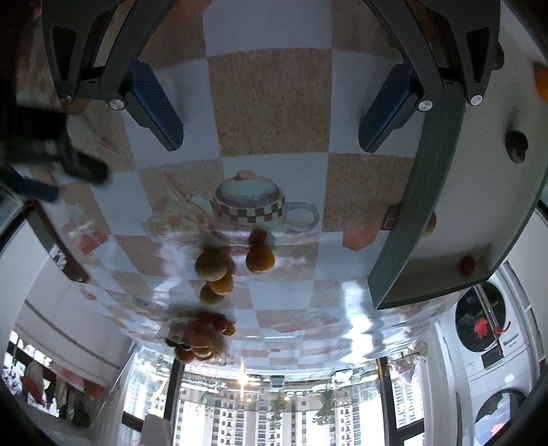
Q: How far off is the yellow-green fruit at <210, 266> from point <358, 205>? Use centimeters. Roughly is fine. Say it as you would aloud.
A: twelve centimetres
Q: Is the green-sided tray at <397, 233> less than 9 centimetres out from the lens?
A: no
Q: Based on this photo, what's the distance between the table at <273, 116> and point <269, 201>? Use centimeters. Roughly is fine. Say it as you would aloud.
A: six centimetres
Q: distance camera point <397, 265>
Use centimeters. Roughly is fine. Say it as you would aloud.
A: fourteen centimetres
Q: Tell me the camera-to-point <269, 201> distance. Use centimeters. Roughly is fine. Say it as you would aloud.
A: fifteen centimetres
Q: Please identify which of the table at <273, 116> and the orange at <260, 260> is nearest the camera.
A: the table
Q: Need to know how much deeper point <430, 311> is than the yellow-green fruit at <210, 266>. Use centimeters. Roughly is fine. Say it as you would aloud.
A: twelve centimetres
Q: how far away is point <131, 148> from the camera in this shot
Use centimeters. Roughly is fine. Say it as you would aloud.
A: twelve centimetres
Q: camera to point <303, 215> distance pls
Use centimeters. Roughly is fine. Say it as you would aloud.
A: fifteen centimetres
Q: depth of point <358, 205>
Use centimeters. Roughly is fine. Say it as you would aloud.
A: fifteen centimetres
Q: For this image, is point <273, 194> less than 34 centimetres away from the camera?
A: yes
